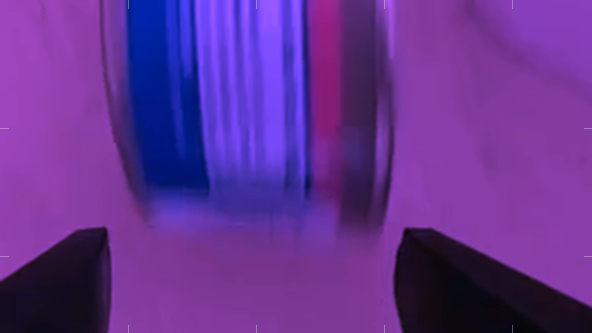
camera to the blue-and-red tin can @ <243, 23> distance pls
100 mm
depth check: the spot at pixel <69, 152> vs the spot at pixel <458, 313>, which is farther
The spot at pixel <69, 152>
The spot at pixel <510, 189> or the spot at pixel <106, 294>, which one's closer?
The spot at pixel <106, 294>
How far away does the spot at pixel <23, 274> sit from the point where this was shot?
81 mm
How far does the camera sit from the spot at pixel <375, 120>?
106 mm
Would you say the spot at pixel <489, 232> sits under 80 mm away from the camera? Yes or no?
No
